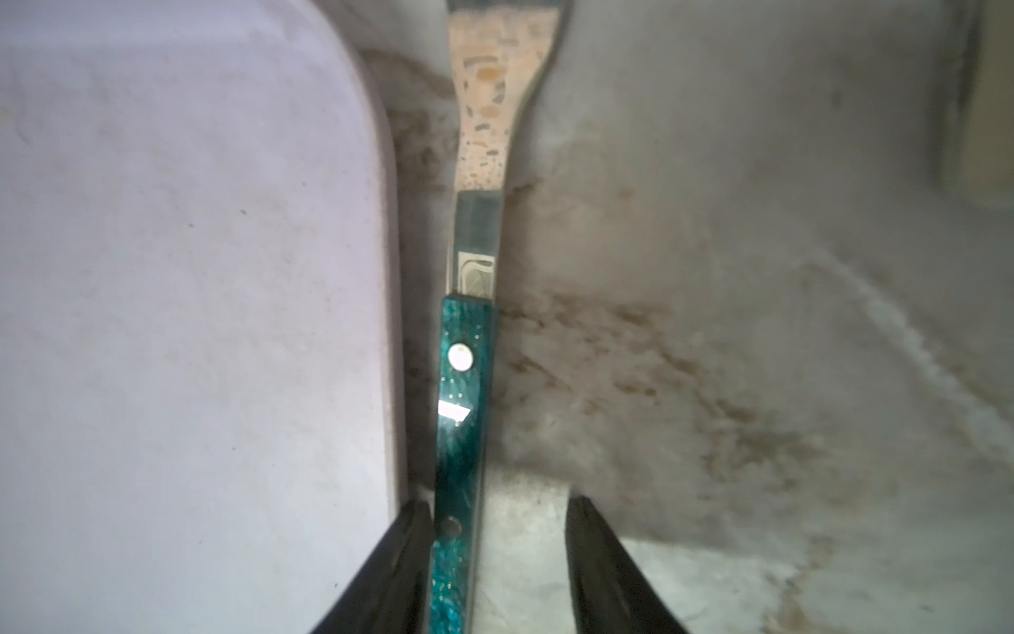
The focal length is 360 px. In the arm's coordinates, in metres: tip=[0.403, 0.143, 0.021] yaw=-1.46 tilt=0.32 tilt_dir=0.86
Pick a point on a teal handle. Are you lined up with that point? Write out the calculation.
Teal handle: at (463, 418)
Going straight down, the gripper lands at: (506, 504)
Offset right in the picture ≈ -0.010 m
Offset up in the picture ≈ 0.027 m
Picture right, in the arm's axes = (cos(yaw), sin(yaw)) = (cos(-1.46), sin(-1.46)) = (0.111, -0.994)
Picture up, in the arm's axes = (-sin(yaw), cos(yaw)) = (0.994, 0.111)
Move = offset right * picture right + offset up * picture up = -0.010 * (0.111, -0.994) + 0.027 * (0.994, 0.111) = (0.026, 0.013) m
New position = tip + move = (0.403, 0.143) + (0.026, 0.013) = (0.429, 0.156) m
Distance to move = sqrt(0.026^2 + 0.013^2) = 0.029 m
Lined up (within 0.02 m)? 0.029 >= 0.02, so no
